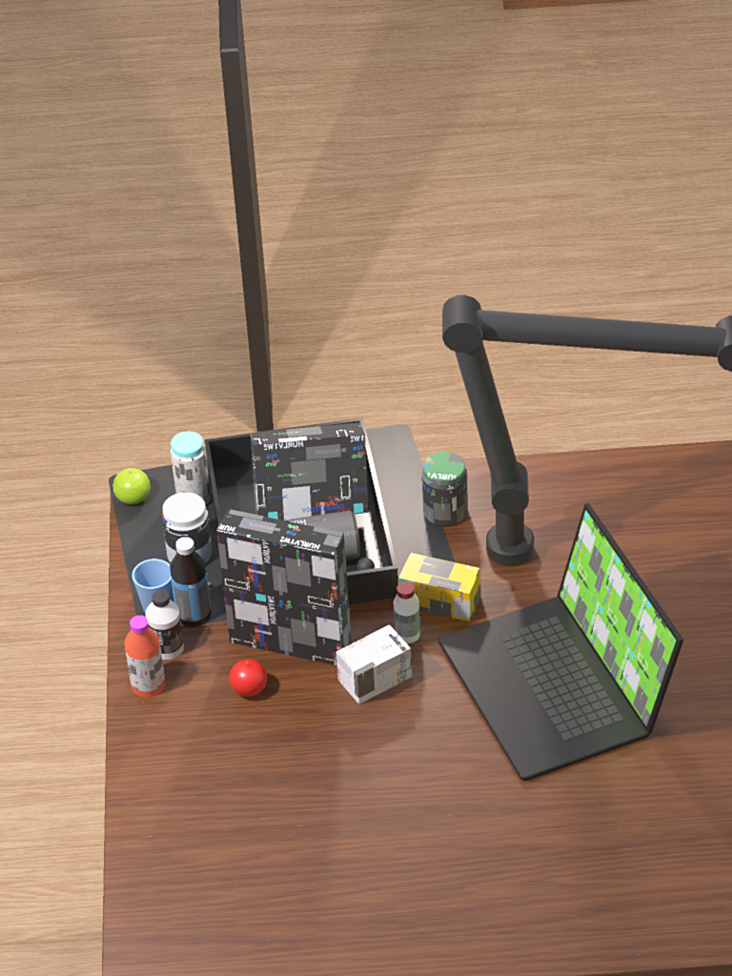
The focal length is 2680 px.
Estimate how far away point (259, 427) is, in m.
6.216
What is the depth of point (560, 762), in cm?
449.2
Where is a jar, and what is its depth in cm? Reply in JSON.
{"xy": [444, 488], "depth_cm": 484.9}
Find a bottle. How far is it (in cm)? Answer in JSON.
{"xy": [166, 624], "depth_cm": 465.2}
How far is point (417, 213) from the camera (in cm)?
678.5
